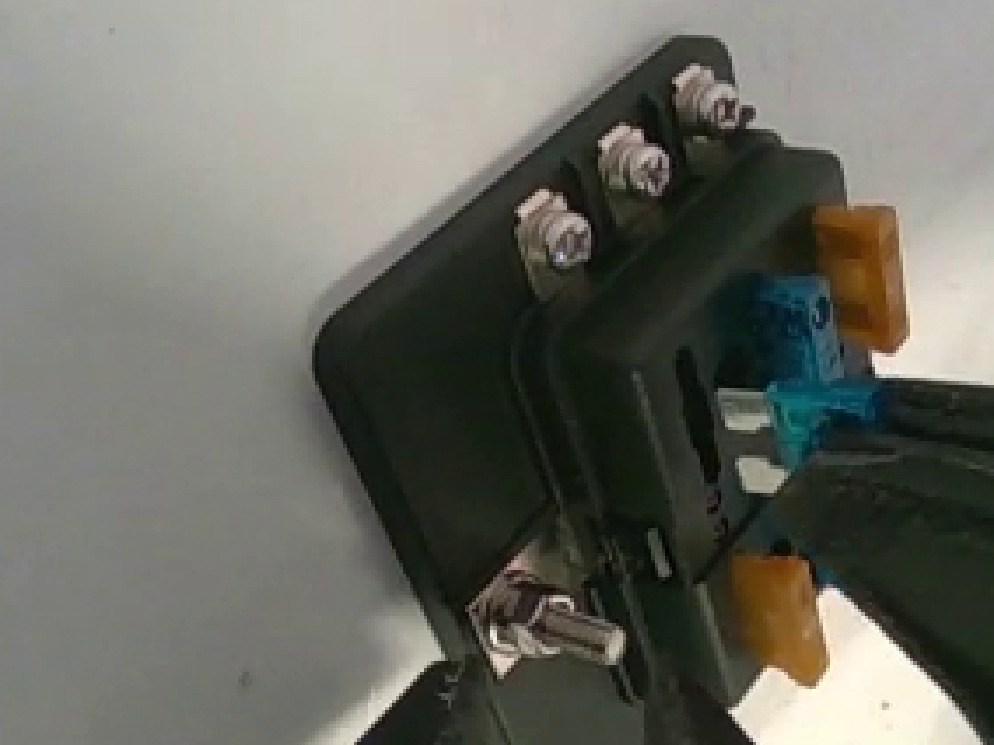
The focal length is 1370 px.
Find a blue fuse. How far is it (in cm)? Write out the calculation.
Position in the image: (792, 309)
Endpoints: (798, 278), (798, 379)
Apparent size = 379 - 278 = 101 px
Real size: about 1.1 cm
Distance from the camera = focal length * real size / apparent size = 1370 * 1.1 / 101 = 14.9 cm
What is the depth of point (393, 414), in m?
0.140
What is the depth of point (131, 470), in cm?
12.2
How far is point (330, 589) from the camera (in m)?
0.144
